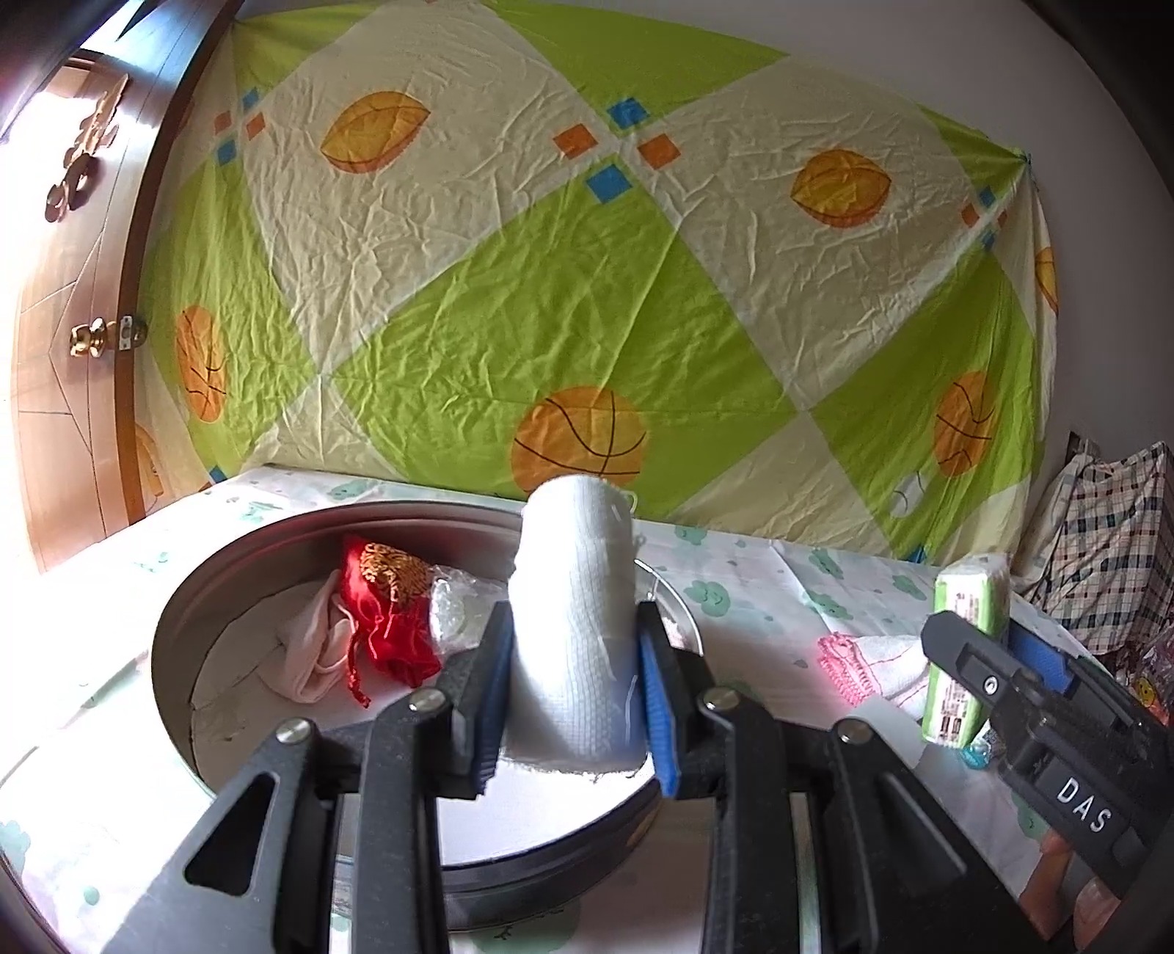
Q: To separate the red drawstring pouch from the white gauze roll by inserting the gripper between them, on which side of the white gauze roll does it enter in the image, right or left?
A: left
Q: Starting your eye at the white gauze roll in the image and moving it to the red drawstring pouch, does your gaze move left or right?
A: left
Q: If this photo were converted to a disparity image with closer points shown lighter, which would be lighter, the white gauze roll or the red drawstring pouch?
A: the white gauze roll
